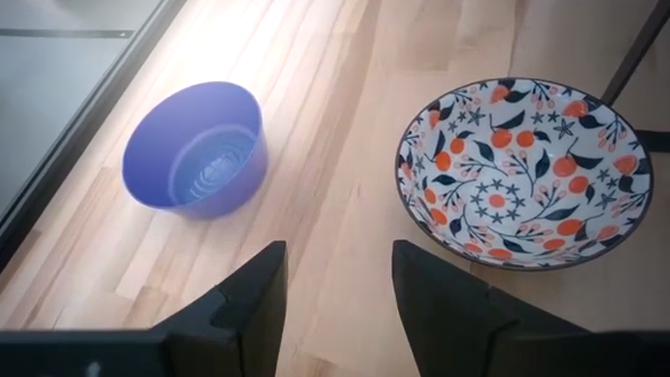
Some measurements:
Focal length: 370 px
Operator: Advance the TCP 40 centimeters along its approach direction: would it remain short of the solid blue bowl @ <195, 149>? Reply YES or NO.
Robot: NO
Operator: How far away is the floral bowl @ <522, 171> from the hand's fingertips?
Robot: approx. 18.2 centimeters
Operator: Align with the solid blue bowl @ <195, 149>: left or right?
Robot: left
